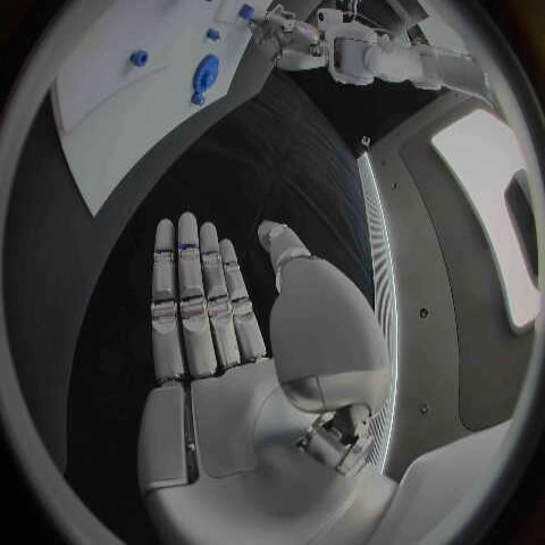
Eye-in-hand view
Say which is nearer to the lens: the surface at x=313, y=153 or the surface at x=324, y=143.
The surface at x=313, y=153.

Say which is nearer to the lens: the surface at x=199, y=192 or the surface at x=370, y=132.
The surface at x=199, y=192.

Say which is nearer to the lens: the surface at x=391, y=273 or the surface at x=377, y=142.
The surface at x=391, y=273.

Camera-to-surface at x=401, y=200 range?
Roughly 4.3 feet.

